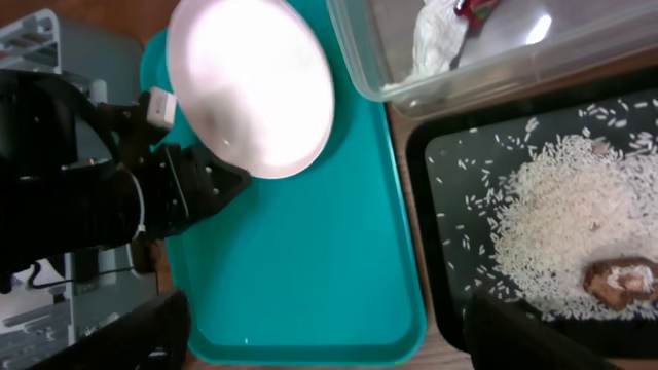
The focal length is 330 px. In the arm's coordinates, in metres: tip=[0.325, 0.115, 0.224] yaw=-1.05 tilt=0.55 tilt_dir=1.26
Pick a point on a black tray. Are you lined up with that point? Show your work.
Black tray: pixel (615, 338)
Going straight down, the gripper lands at: (422, 216)
Offset right in the picture: about 0.142 m
Offset up in the picture: about -0.084 m
Picture right, in the arm's axes = (cos(yaw), sin(yaw)) = (cos(-1.05), sin(-1.05)) = (0.498, -0.867)
Picture up, in the arm's axes = (-sin(yaw), cos(yaw)) = (0.867, 0.498)
Move = offset right * picture right + offset up * picture up = 0.142 * (0.498, -0.867) + (-0.084) * (0.867, 0.498) = (-0.002, -0.165) m
New position = tip + move = (0.325, 0.115) + (-0.002, -0.165) = (0.323, -0.050) m
Distance to move = sqrt((-0.002)^2 + (-0.165)^2) = 0.165 m
Lined up (within 0.02 m)? 0.165 >= 0.02, so no
